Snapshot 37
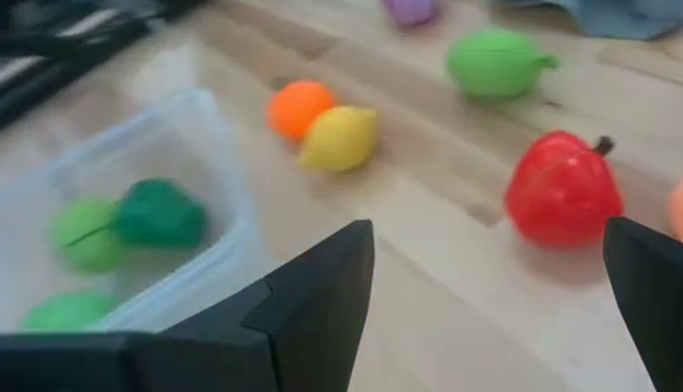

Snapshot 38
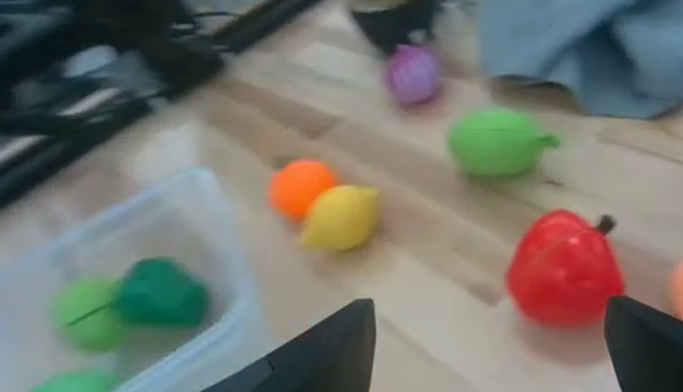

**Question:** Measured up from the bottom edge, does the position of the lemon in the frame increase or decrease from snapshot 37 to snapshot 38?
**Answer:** Decrease

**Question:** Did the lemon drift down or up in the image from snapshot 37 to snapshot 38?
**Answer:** Down

